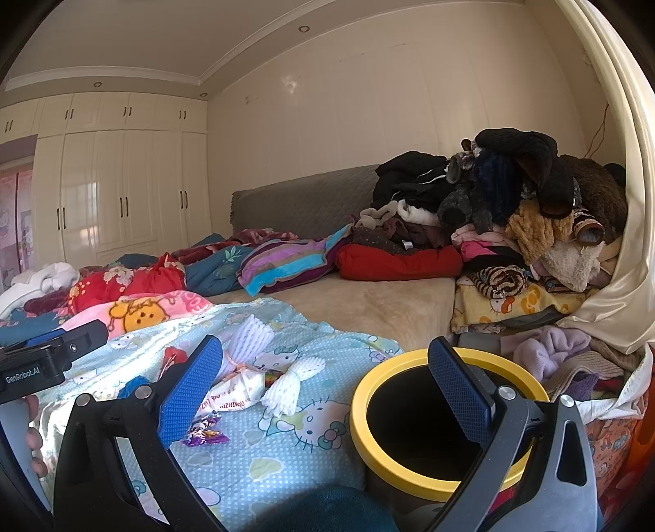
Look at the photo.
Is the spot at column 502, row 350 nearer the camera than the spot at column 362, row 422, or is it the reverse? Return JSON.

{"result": "spot at column 362, row 422"}

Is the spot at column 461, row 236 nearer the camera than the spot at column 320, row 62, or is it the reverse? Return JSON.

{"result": "spot at column 461, row 236"}

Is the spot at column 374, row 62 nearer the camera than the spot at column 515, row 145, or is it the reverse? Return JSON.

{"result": "spot at column 515, row 145"}

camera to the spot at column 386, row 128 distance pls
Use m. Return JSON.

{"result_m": 1.663}

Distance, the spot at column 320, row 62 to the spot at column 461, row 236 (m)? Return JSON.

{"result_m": 2.091}

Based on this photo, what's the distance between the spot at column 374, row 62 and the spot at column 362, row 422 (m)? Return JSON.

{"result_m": 2.313}

